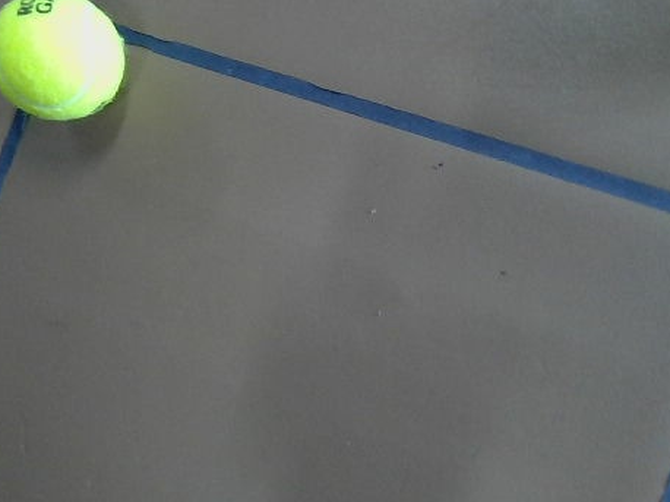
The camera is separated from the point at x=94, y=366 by three hundred eighty millimetres.
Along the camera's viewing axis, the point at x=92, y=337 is three hundred eighty-two millimetres out.
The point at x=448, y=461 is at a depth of three hundred forty-three millimetres.
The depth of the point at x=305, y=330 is three hundred sixty-two millimetres.
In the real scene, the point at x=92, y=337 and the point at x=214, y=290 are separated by seventy-six millimetres, point to point.
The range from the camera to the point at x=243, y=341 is three hundred sixty-seven millimetres.
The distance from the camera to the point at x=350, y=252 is three hundred sixty-two millimetres.
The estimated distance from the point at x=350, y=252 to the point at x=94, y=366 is one hundred fifty-eight millimetres.
